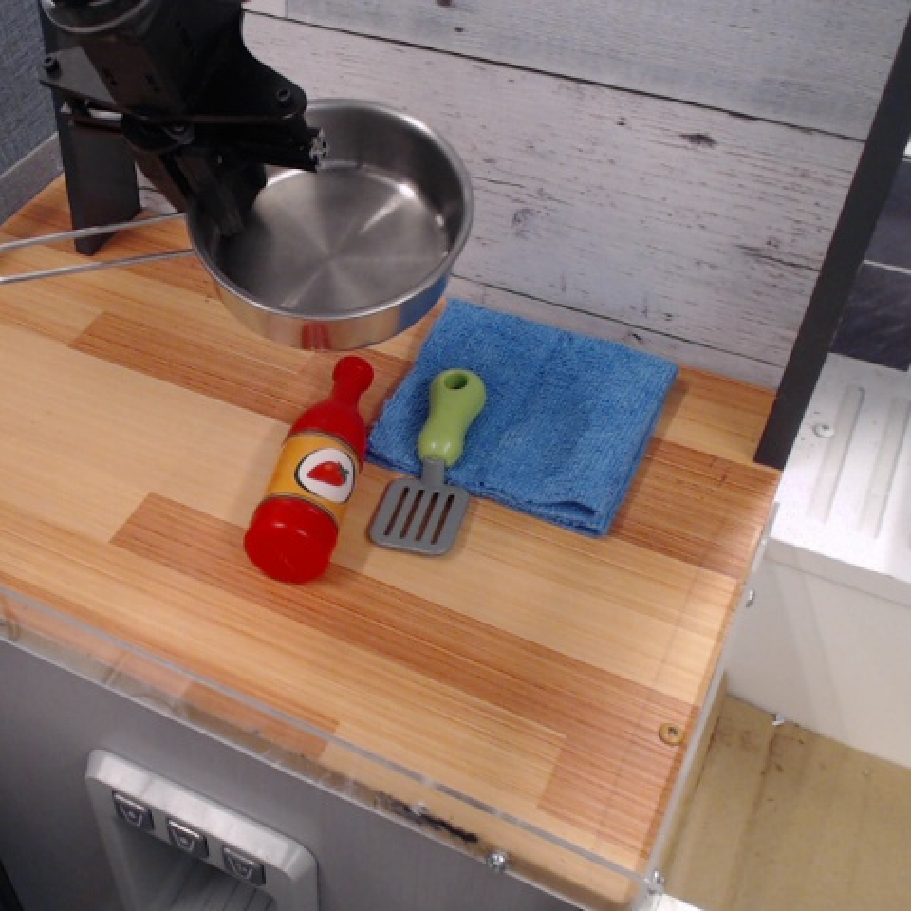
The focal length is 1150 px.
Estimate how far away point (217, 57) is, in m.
0.378
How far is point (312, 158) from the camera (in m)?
0.379
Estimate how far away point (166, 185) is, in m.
0.416
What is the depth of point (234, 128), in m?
0.387
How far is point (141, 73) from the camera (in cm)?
35.9
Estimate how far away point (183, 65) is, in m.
0.364
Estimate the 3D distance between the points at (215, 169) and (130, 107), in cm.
3.4
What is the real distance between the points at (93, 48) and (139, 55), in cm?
1.7
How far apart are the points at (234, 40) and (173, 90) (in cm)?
3.1
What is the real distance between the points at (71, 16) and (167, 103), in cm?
4.3
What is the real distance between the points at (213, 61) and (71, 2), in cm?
5.7
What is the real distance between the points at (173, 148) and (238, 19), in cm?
5.0
